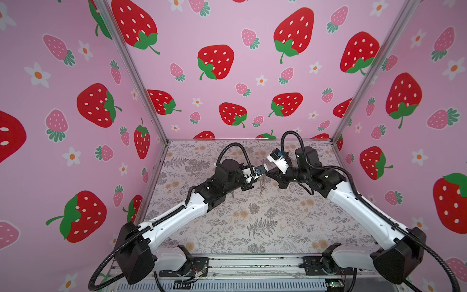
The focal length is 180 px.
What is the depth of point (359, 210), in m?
0.465
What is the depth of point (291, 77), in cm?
94.7
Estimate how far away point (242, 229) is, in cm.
86.3
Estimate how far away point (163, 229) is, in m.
0.442
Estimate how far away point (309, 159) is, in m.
0.567
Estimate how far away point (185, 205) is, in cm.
50.1
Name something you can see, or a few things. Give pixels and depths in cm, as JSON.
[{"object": "aluminium base rail frame", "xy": [260, 272], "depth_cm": 74.5}]
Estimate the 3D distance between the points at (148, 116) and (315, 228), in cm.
111.5
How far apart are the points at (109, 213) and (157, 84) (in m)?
0.674
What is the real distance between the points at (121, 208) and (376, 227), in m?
0.972
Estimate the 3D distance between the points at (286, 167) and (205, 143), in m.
0.716
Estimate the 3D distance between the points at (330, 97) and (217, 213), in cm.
91.4
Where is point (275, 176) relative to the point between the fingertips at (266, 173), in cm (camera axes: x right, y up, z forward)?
3.4, -0.7, -2.0
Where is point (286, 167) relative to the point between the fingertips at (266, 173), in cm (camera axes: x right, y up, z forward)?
6.6, 3.1, -8.2
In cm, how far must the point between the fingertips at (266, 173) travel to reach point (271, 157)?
11.9
